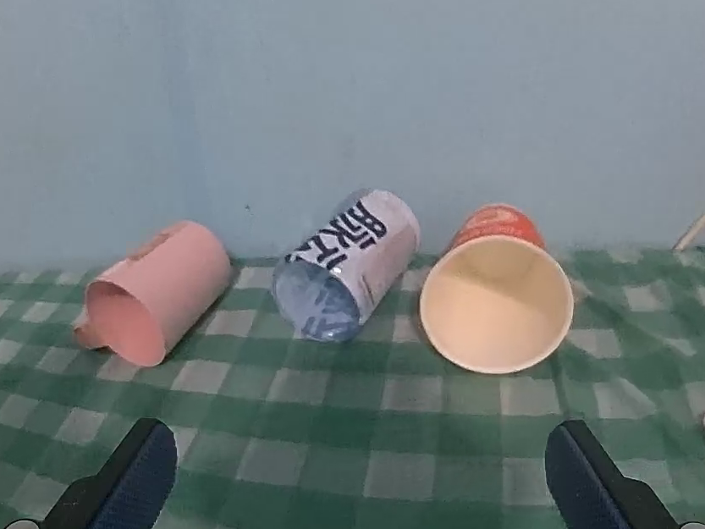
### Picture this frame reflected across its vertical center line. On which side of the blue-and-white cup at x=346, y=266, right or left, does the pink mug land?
right

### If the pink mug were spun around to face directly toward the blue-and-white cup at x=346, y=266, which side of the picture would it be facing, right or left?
right

